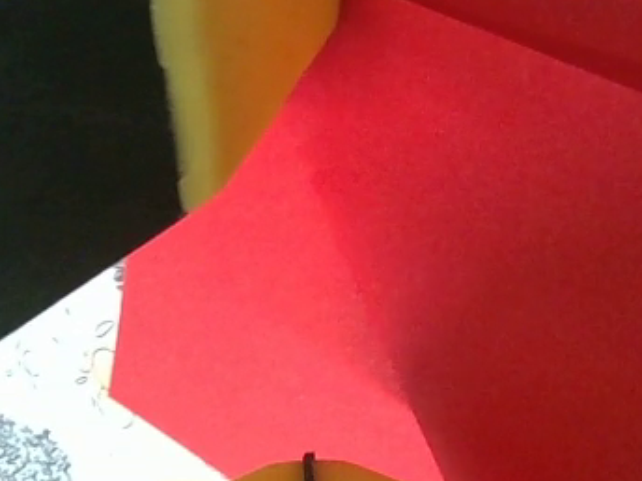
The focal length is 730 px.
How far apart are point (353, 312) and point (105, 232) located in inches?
1.91

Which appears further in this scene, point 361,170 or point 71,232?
point 361,170

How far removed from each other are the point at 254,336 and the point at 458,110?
2.04 inches

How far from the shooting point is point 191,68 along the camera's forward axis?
0.068 m

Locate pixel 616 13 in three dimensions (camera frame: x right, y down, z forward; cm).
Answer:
(3.3, -2.5, 8.1)

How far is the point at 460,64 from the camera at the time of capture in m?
0.091

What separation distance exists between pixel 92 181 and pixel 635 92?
0.060 meters

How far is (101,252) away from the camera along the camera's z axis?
72mm

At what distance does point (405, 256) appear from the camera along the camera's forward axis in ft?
0.338

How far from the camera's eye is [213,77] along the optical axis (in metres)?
0.070

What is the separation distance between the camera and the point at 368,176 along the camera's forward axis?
0.336 feet

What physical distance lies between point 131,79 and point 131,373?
8.6cm

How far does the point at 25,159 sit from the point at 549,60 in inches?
2.34

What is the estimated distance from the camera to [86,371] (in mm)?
148

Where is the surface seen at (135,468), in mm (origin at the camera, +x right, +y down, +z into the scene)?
(-38, 47, 149)

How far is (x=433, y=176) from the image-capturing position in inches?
3.84

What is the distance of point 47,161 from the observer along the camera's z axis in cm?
6.4

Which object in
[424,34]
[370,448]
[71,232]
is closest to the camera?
[71,232]

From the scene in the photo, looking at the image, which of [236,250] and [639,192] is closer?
[639,192]

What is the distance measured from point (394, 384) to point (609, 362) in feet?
0.103

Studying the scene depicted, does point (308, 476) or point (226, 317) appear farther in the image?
point (226, 317)

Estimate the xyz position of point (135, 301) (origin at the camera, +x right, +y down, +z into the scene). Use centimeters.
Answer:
(-3.4, 1.1, 13.4)

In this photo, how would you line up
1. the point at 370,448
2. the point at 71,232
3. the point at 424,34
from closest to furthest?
the point at 71,232 → the point at 424,34 → the point at 370,448
